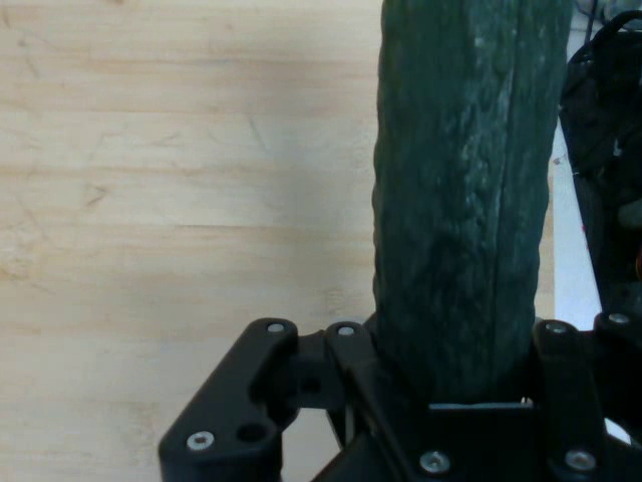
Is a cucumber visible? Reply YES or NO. YES
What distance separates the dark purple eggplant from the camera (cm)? I can't tell, because I don't see any dark purple eggplant.
